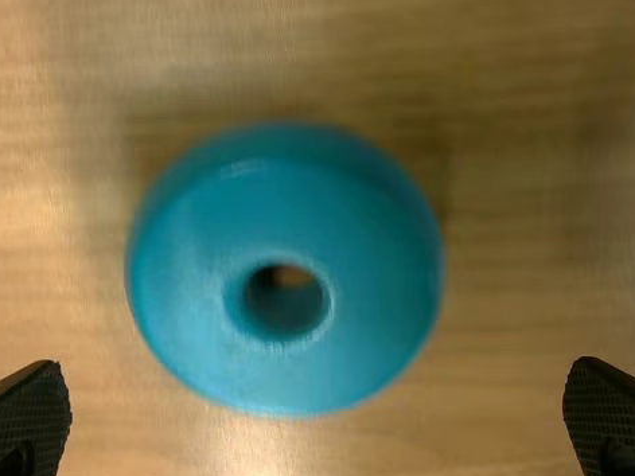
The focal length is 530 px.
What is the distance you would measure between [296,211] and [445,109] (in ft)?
0.12

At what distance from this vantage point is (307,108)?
0.10 metres

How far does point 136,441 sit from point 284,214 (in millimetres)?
88

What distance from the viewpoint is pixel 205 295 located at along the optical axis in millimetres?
96

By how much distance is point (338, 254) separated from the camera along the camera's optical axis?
0.303ft

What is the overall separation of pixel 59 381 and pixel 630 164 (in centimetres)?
11.2

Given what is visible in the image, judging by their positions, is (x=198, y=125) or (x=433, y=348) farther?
(x=433, y=348)

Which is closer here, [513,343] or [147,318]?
[147,318]

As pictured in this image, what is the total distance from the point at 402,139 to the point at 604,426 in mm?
59

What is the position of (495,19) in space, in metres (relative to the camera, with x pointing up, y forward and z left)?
(0.040, 0.093, -0.032)

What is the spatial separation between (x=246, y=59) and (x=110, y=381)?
3.37 inches

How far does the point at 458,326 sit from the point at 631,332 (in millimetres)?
41

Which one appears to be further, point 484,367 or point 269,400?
point 484,367

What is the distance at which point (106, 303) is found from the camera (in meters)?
0.12

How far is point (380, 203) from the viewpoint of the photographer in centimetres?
8.9

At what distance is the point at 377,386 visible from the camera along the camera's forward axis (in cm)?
10.6

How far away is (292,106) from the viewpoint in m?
0.10

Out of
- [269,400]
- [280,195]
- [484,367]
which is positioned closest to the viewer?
[280,195]

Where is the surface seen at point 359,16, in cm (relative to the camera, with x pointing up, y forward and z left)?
(4.0, 9.3, -0.8)

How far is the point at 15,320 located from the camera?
0.12 meters

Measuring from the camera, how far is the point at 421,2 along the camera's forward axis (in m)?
0.09

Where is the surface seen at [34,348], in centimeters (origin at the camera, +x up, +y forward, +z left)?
(-2.7, 12.6, 6.8)

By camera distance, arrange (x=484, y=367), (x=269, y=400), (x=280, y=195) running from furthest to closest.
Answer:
1. (x=484, y=367)
2. (x=269, y=400)
3. (x=280, y=195)
